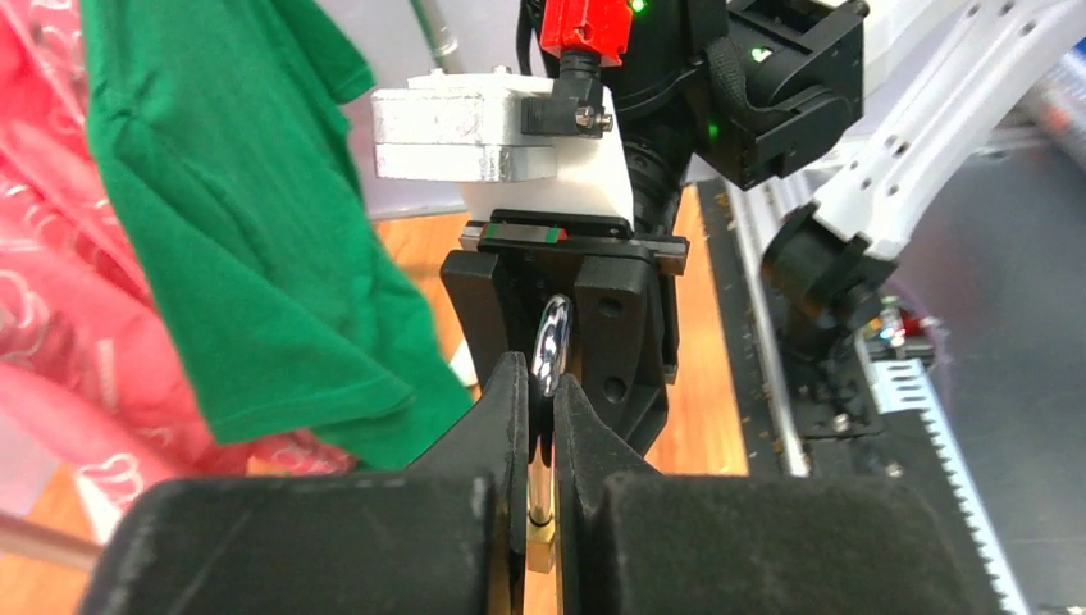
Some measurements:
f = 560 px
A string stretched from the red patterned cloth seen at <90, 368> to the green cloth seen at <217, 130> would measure 139 millimetres.
